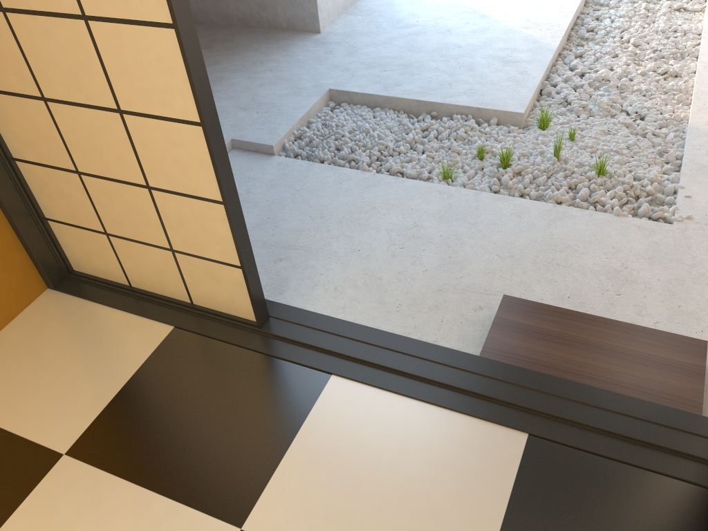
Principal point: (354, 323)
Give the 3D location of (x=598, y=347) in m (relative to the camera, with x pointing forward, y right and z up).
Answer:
(2.10, 0.84, -0.08)

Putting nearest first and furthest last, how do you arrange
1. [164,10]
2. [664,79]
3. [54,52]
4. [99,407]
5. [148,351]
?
1. [164,10]
2. [54,52]
3. [99,407]
4. [148,351]
5. [664,79]

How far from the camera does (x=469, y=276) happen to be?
2.56 meters

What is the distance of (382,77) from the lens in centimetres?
381

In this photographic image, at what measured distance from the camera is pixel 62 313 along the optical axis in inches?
94.5

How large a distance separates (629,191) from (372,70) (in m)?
1.85

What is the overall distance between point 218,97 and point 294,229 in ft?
4.70

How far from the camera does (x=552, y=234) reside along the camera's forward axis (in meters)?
2.70

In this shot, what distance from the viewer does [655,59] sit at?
12.8 ft

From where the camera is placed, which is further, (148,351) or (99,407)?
(148,351)

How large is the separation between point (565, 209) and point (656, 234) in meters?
0.40

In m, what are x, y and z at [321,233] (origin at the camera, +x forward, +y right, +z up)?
(2.84, -0.15, 0.42)

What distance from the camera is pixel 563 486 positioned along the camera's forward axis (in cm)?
172

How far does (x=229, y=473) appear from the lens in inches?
72.4

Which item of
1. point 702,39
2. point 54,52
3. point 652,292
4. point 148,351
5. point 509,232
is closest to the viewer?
point 54,52

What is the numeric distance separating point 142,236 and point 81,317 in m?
0.47

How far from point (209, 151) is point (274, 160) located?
1.67 meters

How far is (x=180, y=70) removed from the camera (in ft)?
5.20

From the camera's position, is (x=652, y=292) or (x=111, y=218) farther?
(x=652, y=292)

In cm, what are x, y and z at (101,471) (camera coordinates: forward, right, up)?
(188, -78, -46)

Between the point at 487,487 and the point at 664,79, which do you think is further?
the point at 664,79

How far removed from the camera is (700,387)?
76.9 inches

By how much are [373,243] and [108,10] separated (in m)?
1.47
